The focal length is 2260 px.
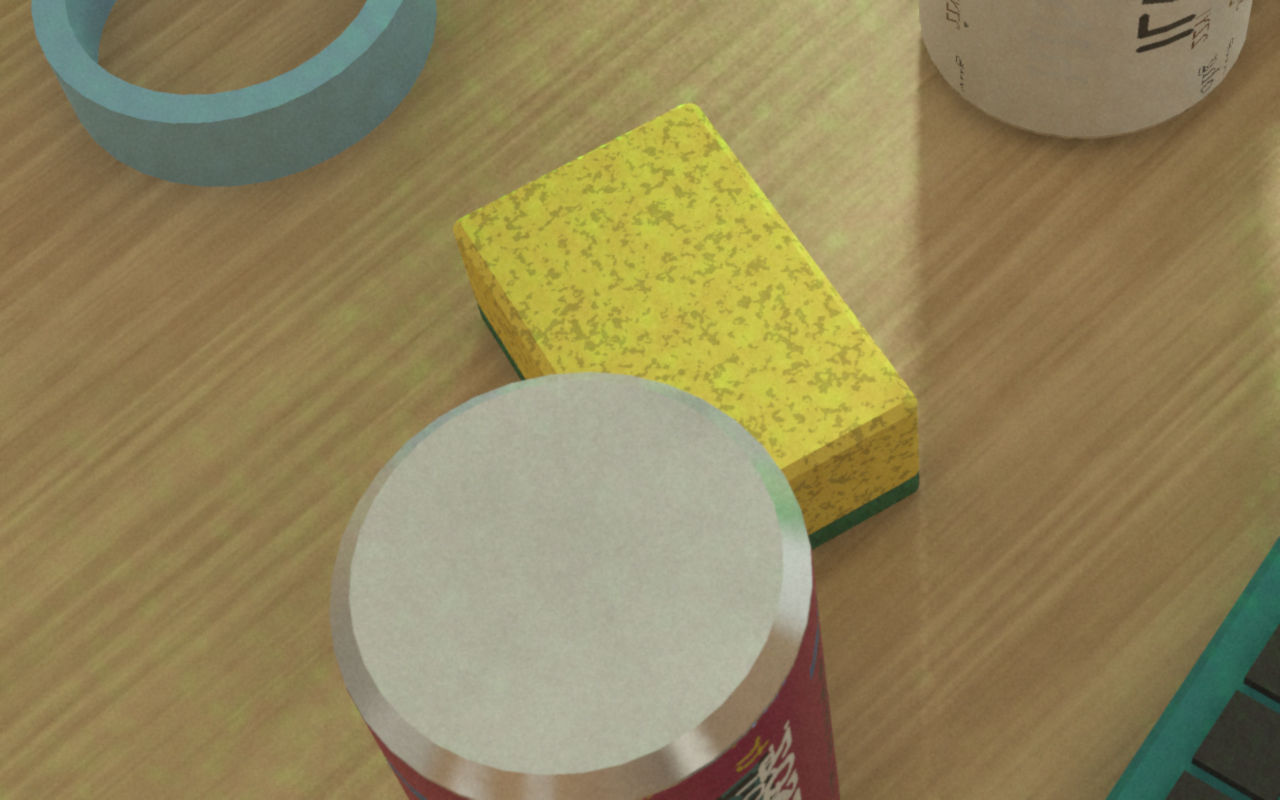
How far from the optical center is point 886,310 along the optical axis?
1.598ft

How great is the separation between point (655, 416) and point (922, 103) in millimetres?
188

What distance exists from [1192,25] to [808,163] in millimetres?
89

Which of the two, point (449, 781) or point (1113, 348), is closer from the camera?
point (449, 781)

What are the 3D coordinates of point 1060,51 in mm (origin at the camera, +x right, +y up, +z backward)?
(88, 73, -475)

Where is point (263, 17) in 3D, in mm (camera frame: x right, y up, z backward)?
(-92, 93, -551)

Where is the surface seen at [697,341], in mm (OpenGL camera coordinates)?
(11, 12, -447)

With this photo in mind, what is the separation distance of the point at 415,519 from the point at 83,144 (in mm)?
228

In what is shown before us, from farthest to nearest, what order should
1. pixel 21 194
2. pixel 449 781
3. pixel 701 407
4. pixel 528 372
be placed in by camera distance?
pixel 21 194 → pixel 528 372 → pixel 701 407 → pixel 449 781

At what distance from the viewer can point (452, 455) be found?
35.2cm

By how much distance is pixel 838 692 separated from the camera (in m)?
0.443

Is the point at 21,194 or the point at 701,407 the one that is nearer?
the point at 701,407

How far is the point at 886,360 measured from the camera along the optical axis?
44.1 centimetres

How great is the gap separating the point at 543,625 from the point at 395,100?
0.738ft

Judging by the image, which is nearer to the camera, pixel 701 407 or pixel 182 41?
pixel 701 407

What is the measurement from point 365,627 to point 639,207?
152 millimetres

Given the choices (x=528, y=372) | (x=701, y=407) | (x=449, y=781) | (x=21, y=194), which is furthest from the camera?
(x=21, y=194)

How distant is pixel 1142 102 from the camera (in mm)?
489

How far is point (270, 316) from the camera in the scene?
1.658 ft

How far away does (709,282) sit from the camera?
0.454 metres

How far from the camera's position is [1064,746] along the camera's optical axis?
17.00 inches

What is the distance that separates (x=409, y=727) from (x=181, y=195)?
0.755ft

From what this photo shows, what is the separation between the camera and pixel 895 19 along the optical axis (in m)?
0.528
